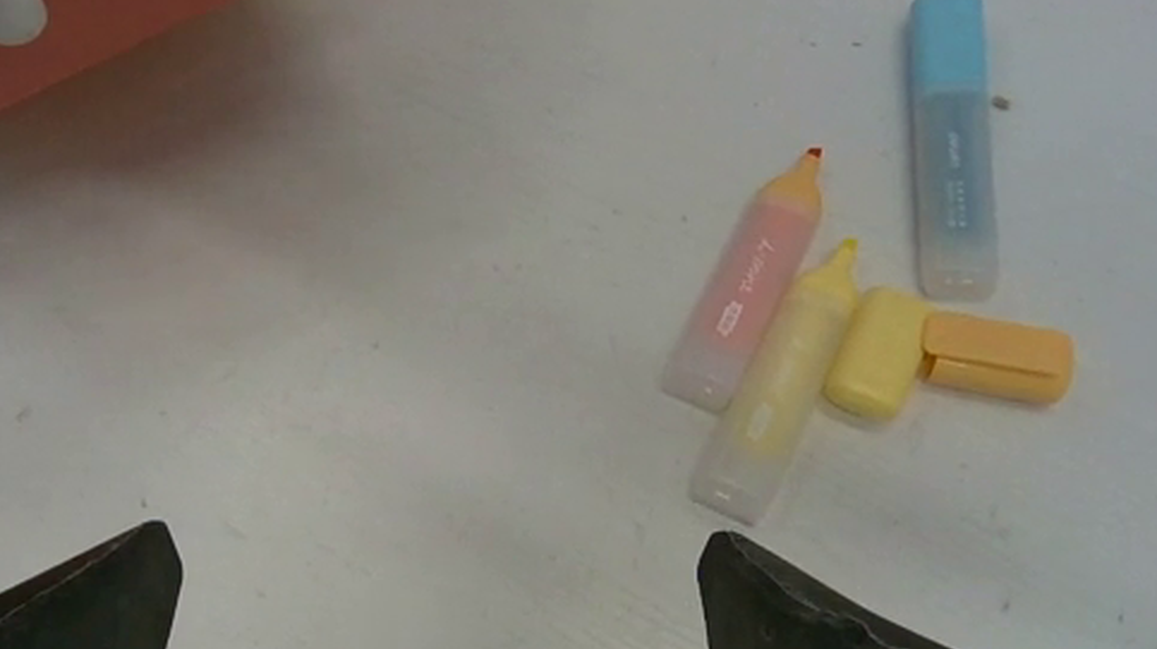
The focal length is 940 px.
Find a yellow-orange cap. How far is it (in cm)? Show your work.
Pixel: (992, 358)
Endpoints: (923, 346), (1071, 371)
Span in pixels = sqrt((1071 - 923)^2 + (371 - 346)^2) = 150 px
Physical span ≈ 4.3 cm
Depth = focal length * physical span / span in pixels = 940 * 4.3 / 150 = 26.9 cm
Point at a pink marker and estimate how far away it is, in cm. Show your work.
Pixel: (758, 262)
Endpoints: (722, 259), (783, 291)
Span in pixels = sqrt((783 - 722)^2 + (291 - 259)^2) = 69 px
Physical span ≈ 2.3 cm
Depth = focal length * physical span / span in pixels = 940 * 2.3 / 69 = 31.3 cm
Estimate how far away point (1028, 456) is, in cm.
28.7
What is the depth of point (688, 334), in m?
0.312
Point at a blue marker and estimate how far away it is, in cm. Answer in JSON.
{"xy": [949, 101], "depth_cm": 31.7}
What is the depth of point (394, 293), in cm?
34.6
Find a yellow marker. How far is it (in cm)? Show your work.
Pixel: (748, 453)
Endpoints: (752, 359), (817, 391)
Span in pixels = sqrt((817 - 752)^2 + (391 - 359)^2) = 72 px
Physical span ≈ 2.2 cm
Depth = focal length * physical span / span in pixels = 940 * 2.2 / 72 = 28.7 cm
